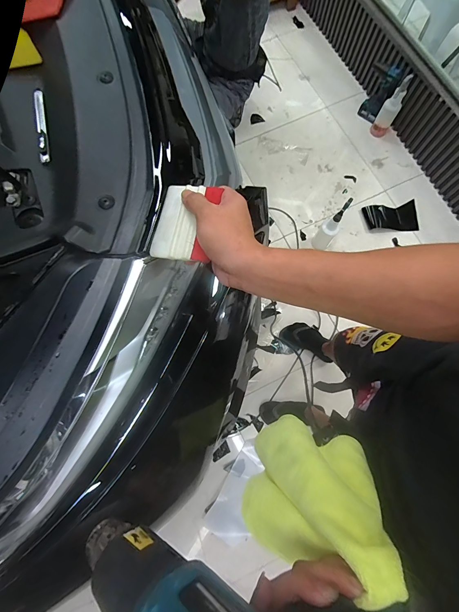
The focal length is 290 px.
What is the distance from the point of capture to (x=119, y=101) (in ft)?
1.273

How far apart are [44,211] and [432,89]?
1.758 meters

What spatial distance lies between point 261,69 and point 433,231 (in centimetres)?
113.8

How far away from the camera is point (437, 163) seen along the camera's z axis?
4.921 feet

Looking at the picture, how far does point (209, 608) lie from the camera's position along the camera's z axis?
0.589 ft

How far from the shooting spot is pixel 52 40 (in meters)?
0.423

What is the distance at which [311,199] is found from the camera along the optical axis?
5.014 feet

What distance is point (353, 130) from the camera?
163.3 cm

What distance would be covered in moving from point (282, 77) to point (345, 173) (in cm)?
70.4

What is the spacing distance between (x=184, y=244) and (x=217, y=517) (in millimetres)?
1215

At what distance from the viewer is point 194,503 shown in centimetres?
116.0

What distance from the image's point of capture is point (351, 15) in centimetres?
154.8

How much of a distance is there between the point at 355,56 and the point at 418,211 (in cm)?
96.1

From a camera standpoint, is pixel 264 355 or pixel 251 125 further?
pixel 251 125

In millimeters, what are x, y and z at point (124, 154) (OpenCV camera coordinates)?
(-129, -186, 360)

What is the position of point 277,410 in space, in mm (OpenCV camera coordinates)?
(205, 446, 1253)

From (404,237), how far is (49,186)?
156.0cm

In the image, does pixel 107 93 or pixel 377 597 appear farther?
pixel 107 93

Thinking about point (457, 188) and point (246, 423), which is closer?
point (246, 423)

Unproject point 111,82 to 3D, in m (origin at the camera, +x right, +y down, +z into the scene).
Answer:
(-0.160, -0.302, 0.396)

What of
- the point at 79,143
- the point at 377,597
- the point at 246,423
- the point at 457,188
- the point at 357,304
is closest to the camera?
the point at 377,597

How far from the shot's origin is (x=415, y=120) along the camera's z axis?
1487mm

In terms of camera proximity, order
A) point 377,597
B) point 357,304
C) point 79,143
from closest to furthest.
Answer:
point 377,597
point 357,304
point 79,143
